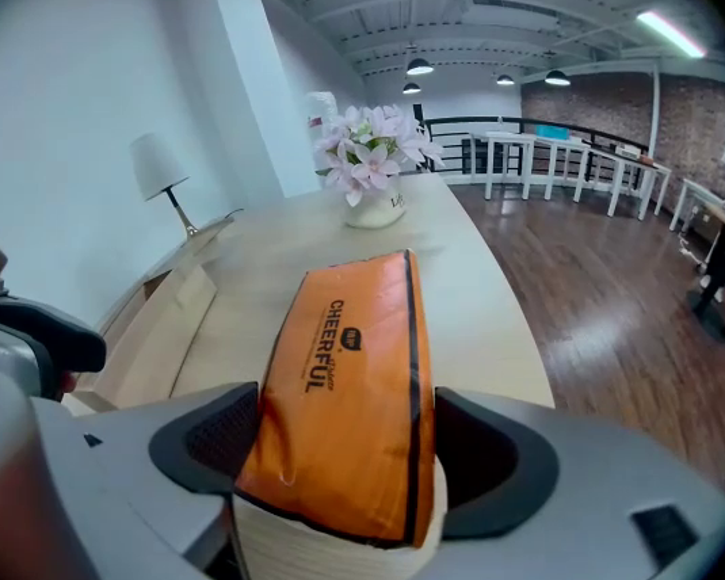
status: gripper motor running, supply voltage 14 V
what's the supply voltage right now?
14 V
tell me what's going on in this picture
a gripper is holding an orange package over a light wooden table with a vase of flowers and a lamp, in a large room with more tables in the background.
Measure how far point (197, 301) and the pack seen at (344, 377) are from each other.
28.4 centimeters
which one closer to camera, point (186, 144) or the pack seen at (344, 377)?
The pack seen at (344, 377)
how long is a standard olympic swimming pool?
an olympic swimming pool is 50 metres long.
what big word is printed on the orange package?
cheerful
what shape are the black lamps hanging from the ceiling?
dome shaped
